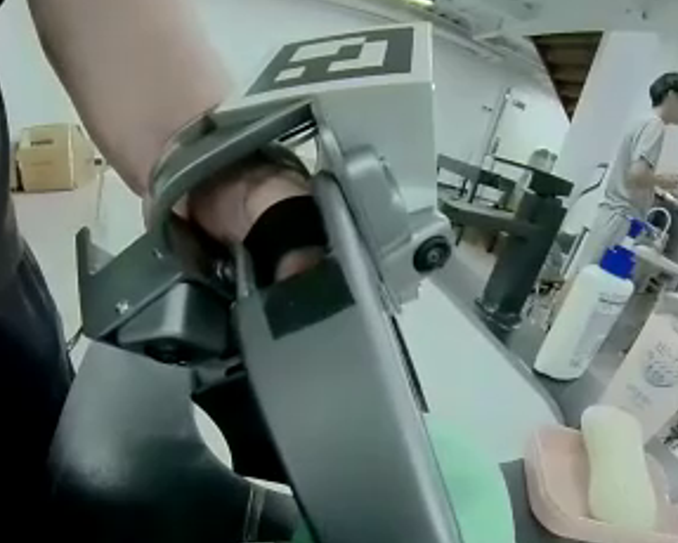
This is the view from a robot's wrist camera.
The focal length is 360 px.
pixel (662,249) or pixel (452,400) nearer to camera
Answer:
pixel (452,400)
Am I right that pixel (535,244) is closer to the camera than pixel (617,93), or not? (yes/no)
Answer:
yes
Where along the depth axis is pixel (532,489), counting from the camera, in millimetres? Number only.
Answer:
172
